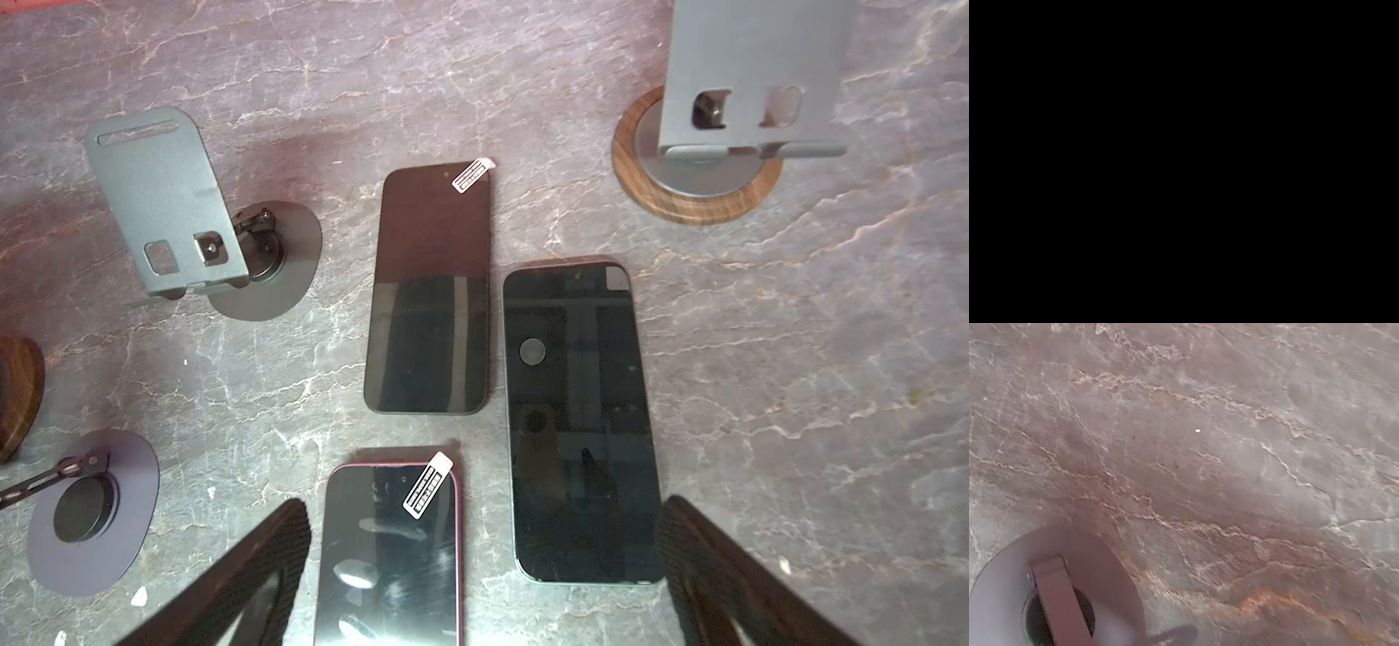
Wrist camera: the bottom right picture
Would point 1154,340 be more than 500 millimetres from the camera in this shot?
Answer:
nope
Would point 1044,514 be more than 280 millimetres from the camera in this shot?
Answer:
nope
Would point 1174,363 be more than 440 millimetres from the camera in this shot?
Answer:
nope
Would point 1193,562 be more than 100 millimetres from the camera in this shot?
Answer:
yep
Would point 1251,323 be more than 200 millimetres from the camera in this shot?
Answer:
yep
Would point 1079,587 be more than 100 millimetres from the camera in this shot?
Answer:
yep
